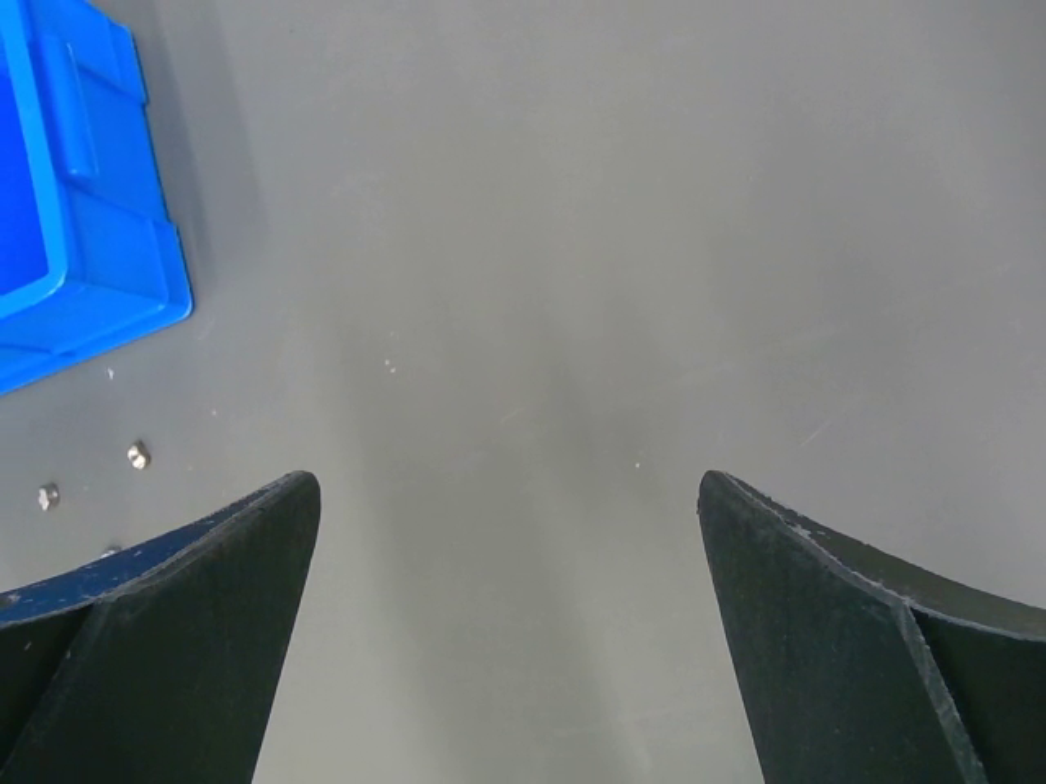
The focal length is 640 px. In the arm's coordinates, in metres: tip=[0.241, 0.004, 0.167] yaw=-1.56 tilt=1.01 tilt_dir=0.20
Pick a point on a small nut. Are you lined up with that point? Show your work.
Small nut: at (139, 456)
Where the gripper would land if lowered straight down: (601, 476)
Offset right in the picture ≈ -0.264 m
Offset up in the picture ≈ 0.007 m
Picture right, in the arm's axes = (cos(yaw), sin(yaw)) = (cos(-1.56), sin(-1.56)) = (0.011, -1.000)
Picture up, in the arm's axes = (-sin(yaw), cos(yaw)) = (1.000, 0.011)
Move = offset right × picture right + offset up × picture up = -0.264 × (0.011, -1.000) + 0.007 × (1.000, 0.011) = (0.004, 0.264) m
Goal = tip + move = (0.241, 0.004) + (0.004, 0.264) = (0.245, 0.268) m
Length of the move = √(0.004² + 0.264²) = 0.264 m
Lined up (within 0.02 m)? 0.264 ≥ 0.02, so no
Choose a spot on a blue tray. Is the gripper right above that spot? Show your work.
Blue tray: at (92, 265)
Where the gripper would land if lowered straight down: (601, 476)
Offset right in the picture ≈ -0.229 m
Offset up in the picture ≈ 0.095 m
Picture right, in the arm's axes = (cos(yaw), sin(yaw)) = (cos(-1.56), sin(-1.56)) = (0.011, -1.000)
Picture up, in the arm's axes = (-sin(yaw), cos(yaw)) = (1.000, 0.011)
Move = offset right × picture right + offset up × picture up = -0.229 × (0.011, -1.000) + 0.095 × (1.000, 0.011) = (0.092, 0.230) m
Goal = tip + move = (0.241, 0.004) + (0.092, 0.230) = (0.333, 0.234) m
Length of the move = √(0.092² + 0.230²) = 0.248 m
Lined up (within 0.02 m)? 0.248 ≥ 0.02, so no
